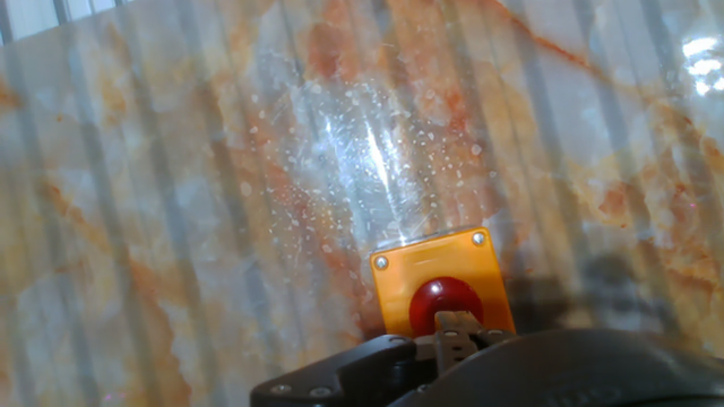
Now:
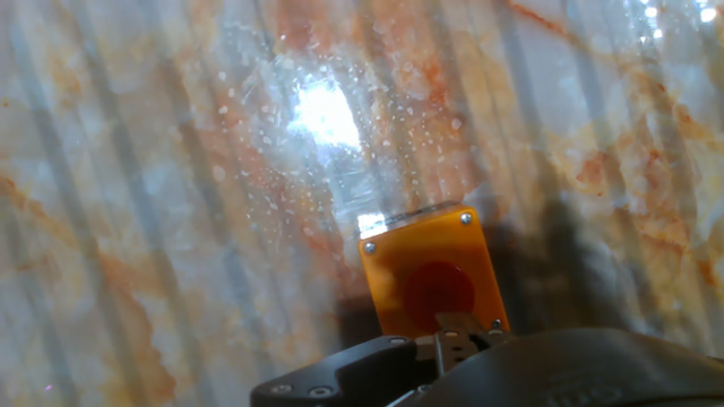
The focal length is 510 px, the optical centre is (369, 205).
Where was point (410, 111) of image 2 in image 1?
[430, 136]
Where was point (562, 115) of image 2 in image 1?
[584, 145]
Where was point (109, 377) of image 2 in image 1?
[129, 381]
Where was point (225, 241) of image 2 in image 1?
[247, 254]
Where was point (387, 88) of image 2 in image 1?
[409, 114]
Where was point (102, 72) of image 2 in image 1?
[146, 92]
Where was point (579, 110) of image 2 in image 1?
[602, 140]
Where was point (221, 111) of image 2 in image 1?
[251, 131]
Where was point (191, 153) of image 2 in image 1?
[221, 169]
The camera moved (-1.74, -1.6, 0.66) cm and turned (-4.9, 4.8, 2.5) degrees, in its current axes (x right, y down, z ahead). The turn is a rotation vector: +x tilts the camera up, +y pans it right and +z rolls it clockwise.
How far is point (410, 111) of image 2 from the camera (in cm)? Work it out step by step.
In image 1: (430, 136)
Lens distortion: small
Corrected for the turn = (430, 136) rotated by (4.9, -4.8, -2.5) degrees = (384, 90)
Disparity in x = 384 - 410 = -26 px
Pixels from centre = 384 - 369 = 15 px
Depth = (focal length × move right - pixels from centre × move ahead) / disparity = (510 × (-1.74) - 15 × 0.66) / (-26) = (-887.4 - 9.9) / (-26) = -897.3 / (-26) = 34.5 cm
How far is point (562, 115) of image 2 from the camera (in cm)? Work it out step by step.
In image 1: (584, 145)
Lens distortion: small
Corrected for the turn = (584, 145) rotated by (4.9, -4.8, -2.5) degrees = (534, 94)
Disparity in x = 534 - 562 = -28 px
Pixels from centre = 534 - 369 = 165 px
Depth = (focal length × move right - pixels from centre × move ahead) / disparity = (510 × (-1.74) - 165 × 0.66) / (-28) = (-887.4 - 108.9) / (-28) = -996.3 / (-28) = 35.6 cm
